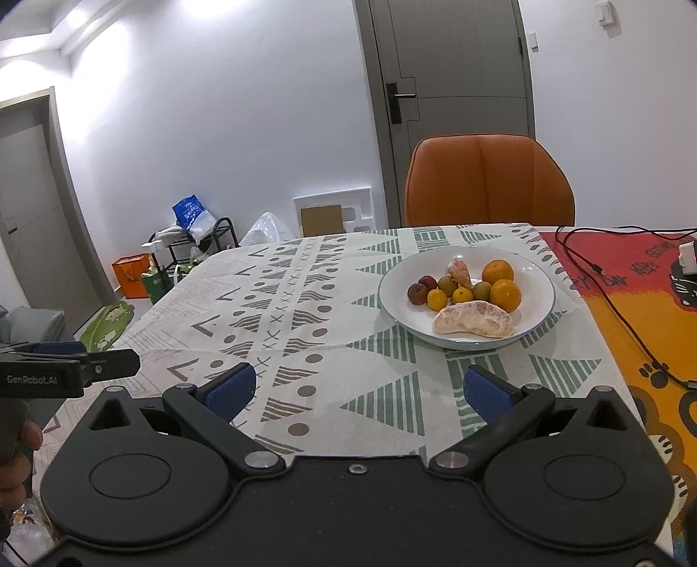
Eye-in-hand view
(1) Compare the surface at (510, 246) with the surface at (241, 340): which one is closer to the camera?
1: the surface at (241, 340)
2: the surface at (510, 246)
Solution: 1
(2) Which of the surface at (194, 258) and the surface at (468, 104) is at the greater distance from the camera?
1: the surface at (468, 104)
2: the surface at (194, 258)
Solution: 2
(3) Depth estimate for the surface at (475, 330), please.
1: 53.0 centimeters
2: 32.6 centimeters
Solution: 2
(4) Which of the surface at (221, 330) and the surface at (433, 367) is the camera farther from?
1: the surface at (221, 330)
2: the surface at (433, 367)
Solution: 1
